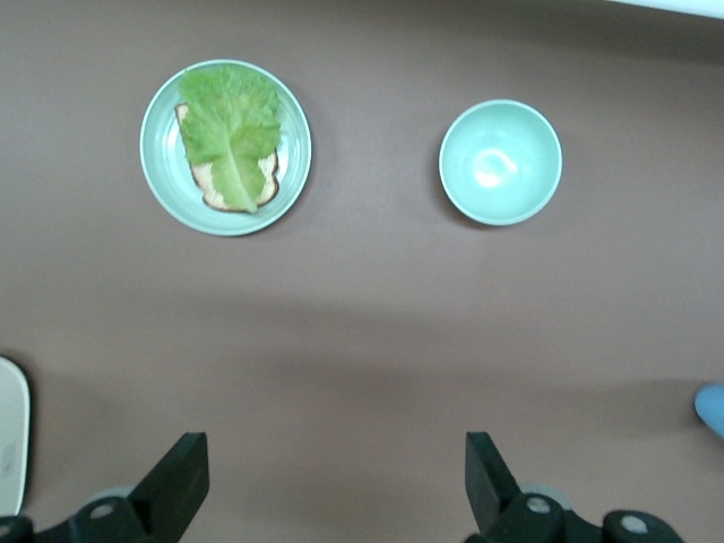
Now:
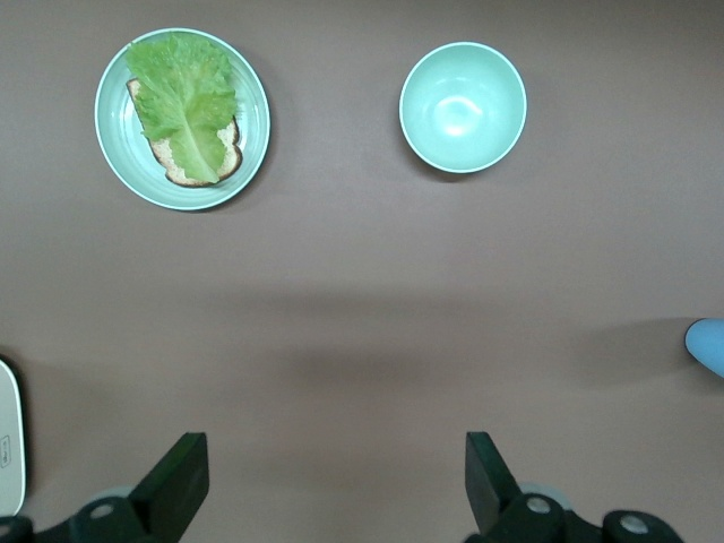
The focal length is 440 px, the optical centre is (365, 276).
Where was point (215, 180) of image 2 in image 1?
[252, 208]
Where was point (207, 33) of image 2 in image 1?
[258, 67]
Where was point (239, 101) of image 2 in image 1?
[282, 133]
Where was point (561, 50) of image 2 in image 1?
[595, 115]
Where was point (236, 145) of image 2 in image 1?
[275, 175]
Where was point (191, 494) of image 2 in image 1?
on the gripper
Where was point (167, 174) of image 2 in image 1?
[204, 198]
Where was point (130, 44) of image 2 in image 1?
[184, 71]
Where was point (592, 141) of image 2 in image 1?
[618, 204]
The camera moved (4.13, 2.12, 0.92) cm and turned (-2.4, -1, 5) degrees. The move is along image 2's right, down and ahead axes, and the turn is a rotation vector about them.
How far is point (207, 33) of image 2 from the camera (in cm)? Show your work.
In image 1: (258, 67)
Lens distortion: small
Corrected for the turn = (258, 67) rotated by (2.4, 1, -5) degrees = (245, 55)
Disparity in x = 245 - 207 = 38 px
Pixels from centre = 245 - 365 = -120 px
Depth = (focal length · move right - pixels from centre · move ahead) / disparity = (440 · 4.13 - (-120) · 0.92) / 38 = (1817.2 - (-110.4)) / 38 = 1927.6 / 38 = 50.7 cm
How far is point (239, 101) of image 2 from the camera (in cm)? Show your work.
In image 1: (282, 133)
Lens distortion: small
Corrected for the turn = (282, 133) rotated by (2.4, 1, -5) degrees = (276, 120)
Disparity in x = 276 - 239 = 37 px
Pixels from centre = 276 - 365 = -89 px
Depth = (focal length · move right - pixels from centre · move ahead) / disparity = (440 · 4.13 - (-89) · 0.92) / 37 = (1817.2 - (-81.88)) / 37 = 1899.08 / 37 = 51.3 cm
